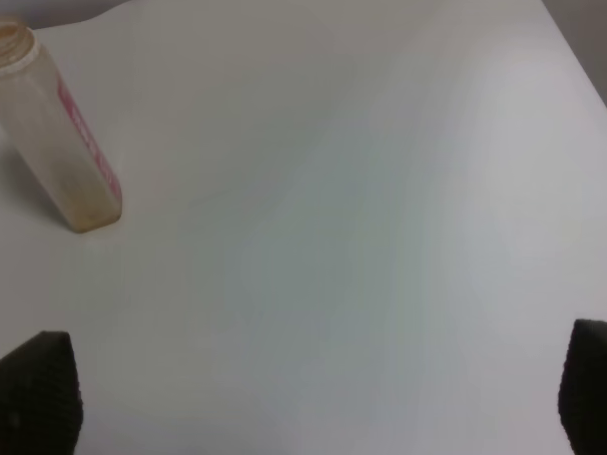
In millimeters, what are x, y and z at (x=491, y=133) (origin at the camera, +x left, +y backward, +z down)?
(-145, -472, -72)

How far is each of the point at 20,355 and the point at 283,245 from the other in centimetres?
31.7

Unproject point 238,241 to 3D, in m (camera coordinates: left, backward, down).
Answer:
(0.045, -0.424, 0.009)

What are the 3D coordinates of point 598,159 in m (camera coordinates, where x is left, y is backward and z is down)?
(-0.215, -0.448, -0.049)

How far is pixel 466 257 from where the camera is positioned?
403 mm

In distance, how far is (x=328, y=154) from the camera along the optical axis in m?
0.469

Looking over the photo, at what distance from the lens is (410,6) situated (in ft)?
1.913

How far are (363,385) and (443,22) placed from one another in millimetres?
362

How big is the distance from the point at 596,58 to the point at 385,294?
1.351 ft

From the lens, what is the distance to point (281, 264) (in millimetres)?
409

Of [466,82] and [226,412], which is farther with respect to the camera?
[466,82]

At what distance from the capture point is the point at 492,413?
338 millimetres

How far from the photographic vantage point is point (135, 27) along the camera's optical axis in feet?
1.941

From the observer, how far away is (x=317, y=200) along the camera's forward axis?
44.2 centimetres

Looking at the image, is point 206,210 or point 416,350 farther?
point 206,210

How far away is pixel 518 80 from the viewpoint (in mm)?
507

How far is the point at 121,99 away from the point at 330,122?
0.595 feet

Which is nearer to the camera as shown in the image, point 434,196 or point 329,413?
point 329,413

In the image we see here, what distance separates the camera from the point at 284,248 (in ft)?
1.368

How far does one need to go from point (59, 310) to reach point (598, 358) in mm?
359

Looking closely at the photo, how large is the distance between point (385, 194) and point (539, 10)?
26.7cm
